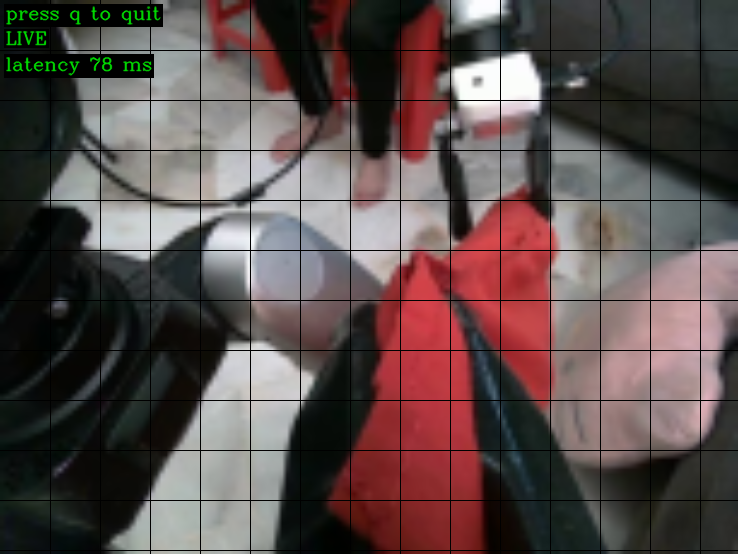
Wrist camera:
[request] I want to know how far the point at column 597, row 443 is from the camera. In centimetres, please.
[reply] 68.4 cm.
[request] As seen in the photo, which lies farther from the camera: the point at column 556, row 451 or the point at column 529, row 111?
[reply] The point at column 529, row 111.
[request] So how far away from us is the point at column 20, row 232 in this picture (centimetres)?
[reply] 14.5 cm.
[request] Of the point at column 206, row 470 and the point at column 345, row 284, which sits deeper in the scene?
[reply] The point at column 206, row 470.
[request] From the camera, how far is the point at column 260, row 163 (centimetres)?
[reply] 126.8 cm.
